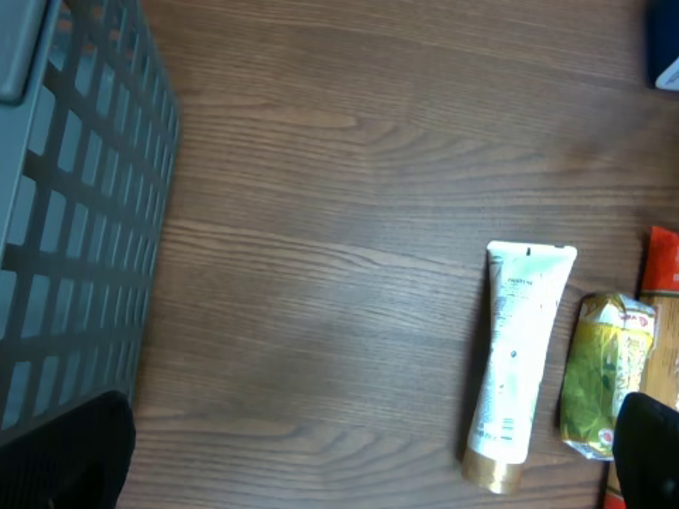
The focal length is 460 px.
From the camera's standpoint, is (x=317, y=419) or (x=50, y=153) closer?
(x=50, y=153)

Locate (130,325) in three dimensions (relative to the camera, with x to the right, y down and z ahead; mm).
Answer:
(-147, 50, 333)

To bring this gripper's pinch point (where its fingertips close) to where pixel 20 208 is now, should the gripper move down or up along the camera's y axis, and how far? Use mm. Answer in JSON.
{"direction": "up", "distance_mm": 51}

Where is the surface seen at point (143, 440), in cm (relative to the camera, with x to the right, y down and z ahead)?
(-16.2, 15.5, 39.0)

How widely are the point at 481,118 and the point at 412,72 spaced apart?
80mm

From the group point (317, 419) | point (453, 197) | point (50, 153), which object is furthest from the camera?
point (453, 197)

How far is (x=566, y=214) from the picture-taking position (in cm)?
43.0

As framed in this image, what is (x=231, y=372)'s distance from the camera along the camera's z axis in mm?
399

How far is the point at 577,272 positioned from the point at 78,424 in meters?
0.437

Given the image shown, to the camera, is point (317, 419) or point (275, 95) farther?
point (275, 95)

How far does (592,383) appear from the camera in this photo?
0.380m

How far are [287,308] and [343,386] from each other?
0.083m

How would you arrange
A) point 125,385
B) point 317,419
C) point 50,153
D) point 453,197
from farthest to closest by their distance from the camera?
point 453,197 → point 317,419 → point 125,385 → point 50,153

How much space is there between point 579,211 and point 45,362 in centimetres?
43.4

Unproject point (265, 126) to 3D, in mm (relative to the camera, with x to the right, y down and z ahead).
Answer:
(-67, -118, 427)

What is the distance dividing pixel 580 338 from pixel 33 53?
42.5 centimetres

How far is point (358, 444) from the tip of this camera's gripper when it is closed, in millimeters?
328

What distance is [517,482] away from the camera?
0.356 metres

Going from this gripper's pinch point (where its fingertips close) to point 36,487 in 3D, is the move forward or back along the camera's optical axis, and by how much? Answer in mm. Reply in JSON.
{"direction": "back", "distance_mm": 23}

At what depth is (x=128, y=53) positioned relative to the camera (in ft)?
0.838

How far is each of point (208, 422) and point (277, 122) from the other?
271mm

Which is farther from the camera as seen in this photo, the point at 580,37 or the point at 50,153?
the point at 580,37

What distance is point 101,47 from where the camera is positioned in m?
0.222

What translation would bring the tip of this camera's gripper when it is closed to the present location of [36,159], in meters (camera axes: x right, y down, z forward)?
(-0.121, -0.070, 0.086)

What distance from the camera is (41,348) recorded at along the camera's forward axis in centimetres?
20.6

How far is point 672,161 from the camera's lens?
17.39 inches

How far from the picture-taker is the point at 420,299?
413mm
